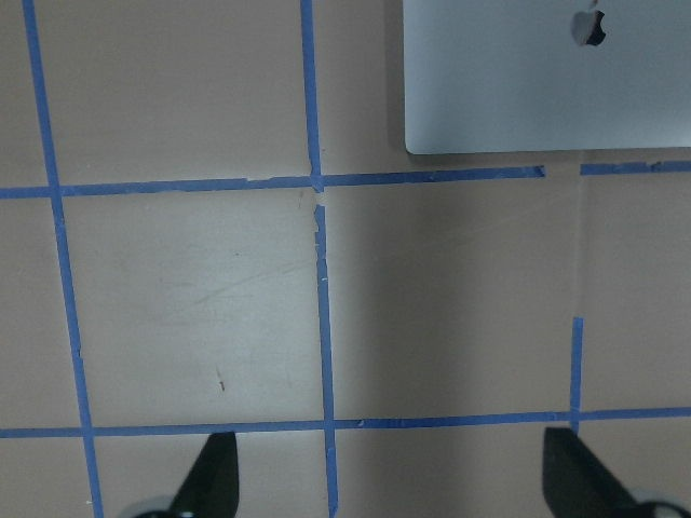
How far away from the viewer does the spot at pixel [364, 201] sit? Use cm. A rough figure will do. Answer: ~46 cm
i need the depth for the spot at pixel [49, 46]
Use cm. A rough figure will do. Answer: ~43 cm
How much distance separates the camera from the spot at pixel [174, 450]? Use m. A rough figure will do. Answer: ~0.50 m
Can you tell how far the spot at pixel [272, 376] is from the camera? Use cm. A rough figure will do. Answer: ~49 cm
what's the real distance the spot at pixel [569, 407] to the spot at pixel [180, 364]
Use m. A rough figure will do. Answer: ~0.38 m
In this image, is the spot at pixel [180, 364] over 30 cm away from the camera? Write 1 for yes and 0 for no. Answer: 1
